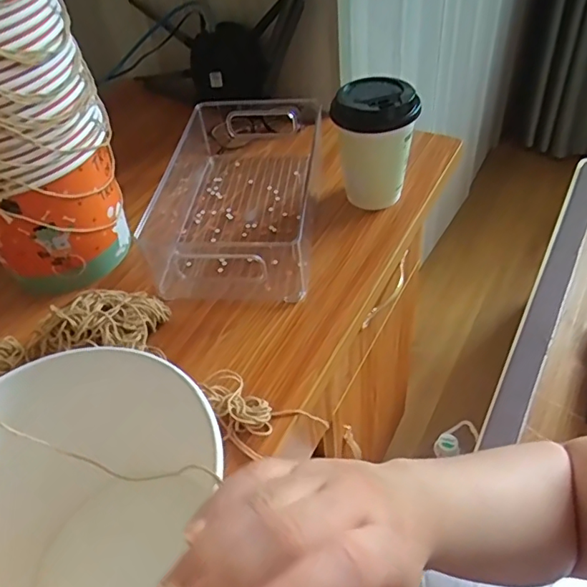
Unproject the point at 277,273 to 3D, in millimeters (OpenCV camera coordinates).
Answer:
(-16, -20, 545)

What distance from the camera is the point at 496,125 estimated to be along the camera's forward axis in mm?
1956

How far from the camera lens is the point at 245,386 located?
1.487 ft

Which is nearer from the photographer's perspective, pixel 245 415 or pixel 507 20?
pixel 245 415

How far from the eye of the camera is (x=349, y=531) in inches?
7.48

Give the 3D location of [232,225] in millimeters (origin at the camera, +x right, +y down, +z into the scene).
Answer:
(-67, -74, 590)

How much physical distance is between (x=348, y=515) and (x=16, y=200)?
0.387 meters

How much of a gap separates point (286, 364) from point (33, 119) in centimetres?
28.2

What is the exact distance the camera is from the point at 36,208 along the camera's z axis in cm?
46.2

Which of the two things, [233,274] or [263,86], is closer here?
[233,274]

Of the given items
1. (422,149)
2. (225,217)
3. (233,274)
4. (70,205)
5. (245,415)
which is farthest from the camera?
(422,149)

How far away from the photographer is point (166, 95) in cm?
81.7

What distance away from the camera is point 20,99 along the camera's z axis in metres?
0.399

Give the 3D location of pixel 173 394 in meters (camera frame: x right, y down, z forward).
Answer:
(-0.066, 0.056, 0.294)

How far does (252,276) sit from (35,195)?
20.2 centimetres

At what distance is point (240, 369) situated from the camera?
1.527 feet

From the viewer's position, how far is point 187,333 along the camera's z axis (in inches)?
19.51

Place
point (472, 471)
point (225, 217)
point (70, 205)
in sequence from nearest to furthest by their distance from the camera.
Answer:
1. point (472, 471)
2. point (70, 205)
3. point (225, 217)

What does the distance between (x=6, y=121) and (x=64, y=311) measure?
6.03 inches

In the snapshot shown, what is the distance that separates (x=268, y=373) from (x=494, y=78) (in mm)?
1689

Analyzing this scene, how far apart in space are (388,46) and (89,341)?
2.222ft

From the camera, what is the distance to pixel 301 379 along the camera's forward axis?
0.443 m

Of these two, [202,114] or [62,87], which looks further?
[202,114]
